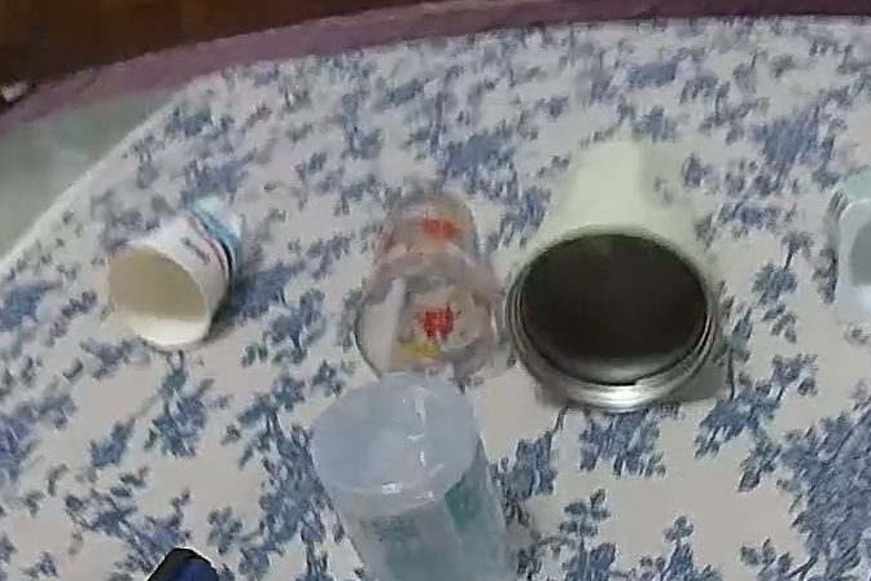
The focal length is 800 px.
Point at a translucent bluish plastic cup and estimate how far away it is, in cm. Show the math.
Location: (401, 461)
Edge pixels: (347, 532), (490, 474)
Apparent size = sqrt((490 - 347)^2 + (532 - 474)^2) = 154 px
Real size: about 5.0 cm
Distance = focal length * real size / apparent size = 800 * 5.0 / 154 = 26.0 cm
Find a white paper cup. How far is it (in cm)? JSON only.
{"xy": [170, 279], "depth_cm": 42.7}
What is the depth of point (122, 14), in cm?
155.8
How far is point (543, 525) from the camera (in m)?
0.313
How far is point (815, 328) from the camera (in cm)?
38.0
